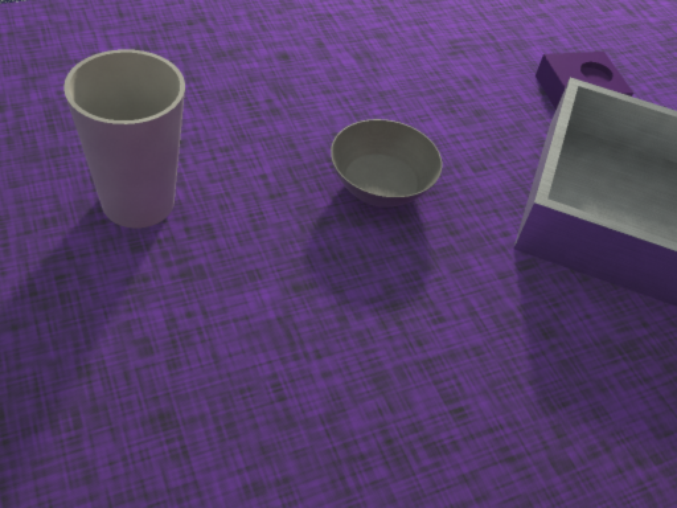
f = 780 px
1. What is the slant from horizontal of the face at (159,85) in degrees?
About 84 degrees
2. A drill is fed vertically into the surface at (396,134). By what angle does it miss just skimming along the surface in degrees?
About 25 degrees
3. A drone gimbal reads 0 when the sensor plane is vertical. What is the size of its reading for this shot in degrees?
About 50 degrees
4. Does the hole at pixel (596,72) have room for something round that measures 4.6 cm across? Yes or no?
No
